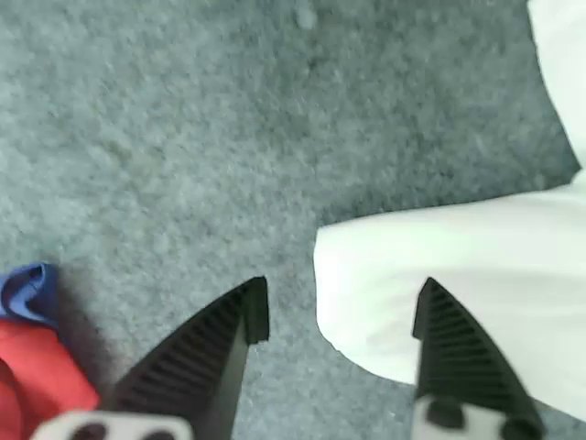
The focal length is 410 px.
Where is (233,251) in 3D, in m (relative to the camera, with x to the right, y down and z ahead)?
(-0.026, 0.014, 0.183)

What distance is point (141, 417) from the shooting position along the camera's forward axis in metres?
0.075

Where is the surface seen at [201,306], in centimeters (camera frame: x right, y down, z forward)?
(-4.1, 4.0, 19.1)

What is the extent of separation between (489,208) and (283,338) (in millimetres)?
109

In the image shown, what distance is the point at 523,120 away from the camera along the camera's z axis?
0.536 ft

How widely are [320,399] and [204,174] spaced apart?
12.7 centimetres

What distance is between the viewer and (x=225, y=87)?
0.526ft

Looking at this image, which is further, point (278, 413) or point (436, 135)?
point (278, 413)

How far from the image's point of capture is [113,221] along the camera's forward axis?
0.583 ft

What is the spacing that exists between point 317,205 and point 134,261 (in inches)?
3.34

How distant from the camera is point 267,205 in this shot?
0.176 metres

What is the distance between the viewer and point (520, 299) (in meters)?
0.179

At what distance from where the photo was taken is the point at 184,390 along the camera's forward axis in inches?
3.35

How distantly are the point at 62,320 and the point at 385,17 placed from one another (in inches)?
7.51

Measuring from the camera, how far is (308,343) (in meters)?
0.199

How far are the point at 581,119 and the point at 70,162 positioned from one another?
204 mm

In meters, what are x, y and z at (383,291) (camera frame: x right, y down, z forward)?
(0.039, 0.030, 0.176)

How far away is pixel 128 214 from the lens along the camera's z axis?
0.580 ft

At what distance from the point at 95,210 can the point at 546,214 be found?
0.613 feet

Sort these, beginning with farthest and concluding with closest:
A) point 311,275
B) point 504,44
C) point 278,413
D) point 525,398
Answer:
point 278,413
point 311,275
point 504,44
point 525,398

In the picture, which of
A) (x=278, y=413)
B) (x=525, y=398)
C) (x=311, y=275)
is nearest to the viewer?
(x=525, y=398)

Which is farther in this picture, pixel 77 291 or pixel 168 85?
pixel 77 291
